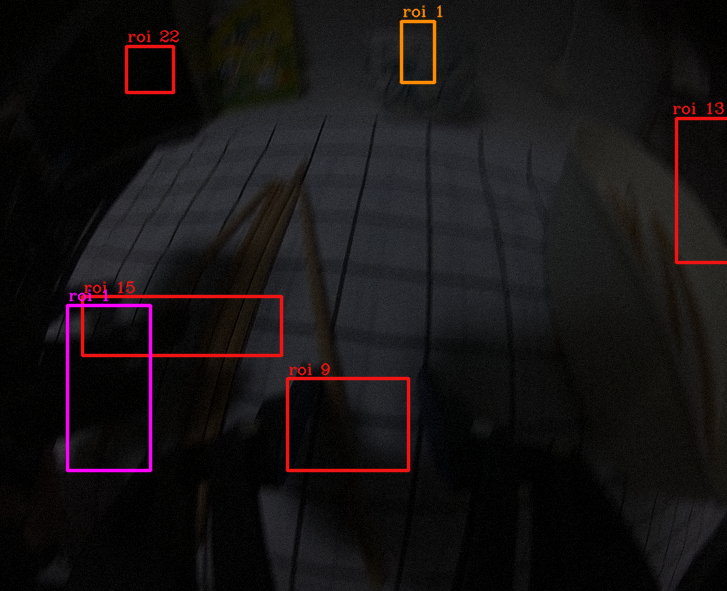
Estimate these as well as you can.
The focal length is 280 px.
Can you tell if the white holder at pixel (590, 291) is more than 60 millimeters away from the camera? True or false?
True.
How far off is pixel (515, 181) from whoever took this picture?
193 millimeters.
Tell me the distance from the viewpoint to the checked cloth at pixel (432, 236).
165 millimeters.
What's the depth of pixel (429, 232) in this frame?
166 millimeters.
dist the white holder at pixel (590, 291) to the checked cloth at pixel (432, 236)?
100 millimeters.
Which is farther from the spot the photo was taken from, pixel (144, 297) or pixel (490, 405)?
Pixel (144, 297).
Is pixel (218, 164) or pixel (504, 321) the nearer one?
Pixel (504, 321).
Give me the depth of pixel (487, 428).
74 millimeters.
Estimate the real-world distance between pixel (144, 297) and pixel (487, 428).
211 millimeters.
